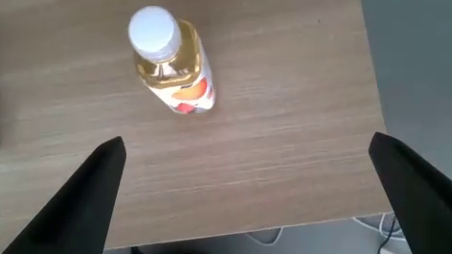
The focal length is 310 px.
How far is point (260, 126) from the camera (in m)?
0.397
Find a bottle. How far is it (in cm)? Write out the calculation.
Pixel: (171, 65)
Edges: (137, 71), (202, 50)
Span in the image = √((202 - 137)² + (71 - 50)²) = 68 px
True span ≈ 6.2 cm
Distance = focal length × true span / span in the image = 310 × 6.2 / 68 = 28.3 cm
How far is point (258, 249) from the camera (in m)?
1.146
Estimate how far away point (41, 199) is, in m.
0.416
